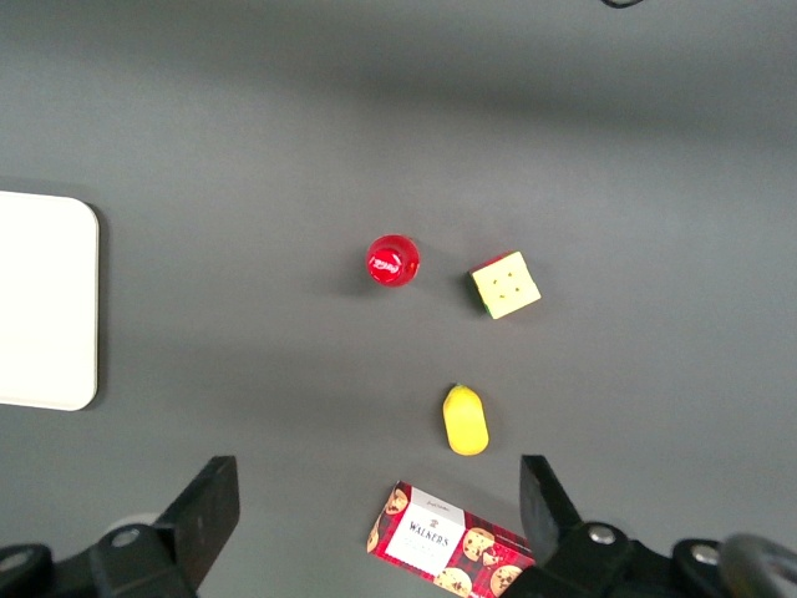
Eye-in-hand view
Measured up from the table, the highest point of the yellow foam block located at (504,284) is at 4 centimetres.
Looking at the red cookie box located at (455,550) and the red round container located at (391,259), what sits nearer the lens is the red round container.
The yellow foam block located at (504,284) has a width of 6 centimetres.
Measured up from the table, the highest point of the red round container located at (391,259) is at 15 centimetres.
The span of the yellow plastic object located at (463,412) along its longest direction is 8 centimetres.
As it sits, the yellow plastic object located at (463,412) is 5 centimetres tall.
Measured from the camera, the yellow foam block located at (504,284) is 51 centimetres away.
